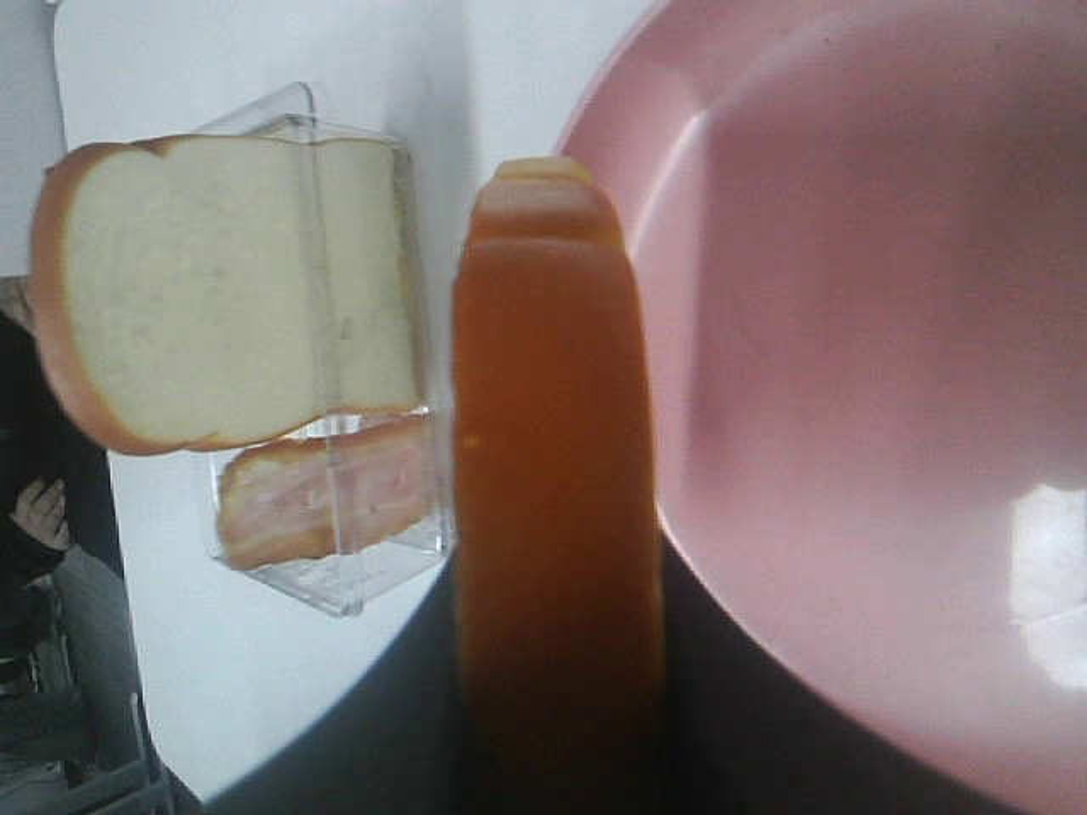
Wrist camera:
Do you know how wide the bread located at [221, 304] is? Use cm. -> 12.7 centimetres.
